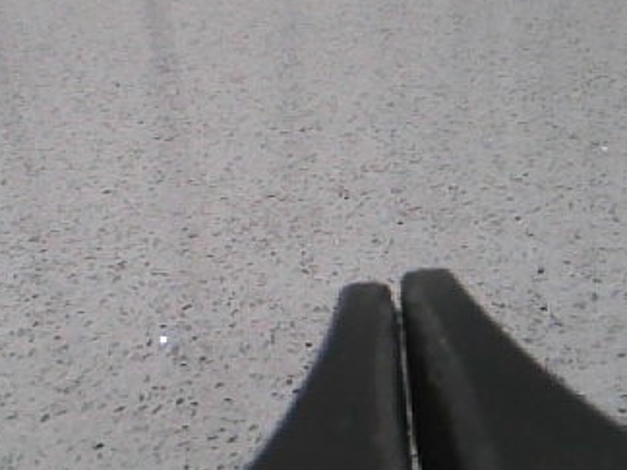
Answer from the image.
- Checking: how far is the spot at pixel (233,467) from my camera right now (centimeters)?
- 23.9 centimeters or so.
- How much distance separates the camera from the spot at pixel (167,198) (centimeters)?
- Approximately 35.8 centimeters.
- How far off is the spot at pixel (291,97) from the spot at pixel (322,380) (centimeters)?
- Around 34.8 centimeters, point to point.
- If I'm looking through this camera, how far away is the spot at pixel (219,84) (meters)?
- Roughly 0.451 meters.
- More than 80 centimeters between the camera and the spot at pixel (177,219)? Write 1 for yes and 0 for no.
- 0
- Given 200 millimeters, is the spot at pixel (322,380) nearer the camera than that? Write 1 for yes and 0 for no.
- 1
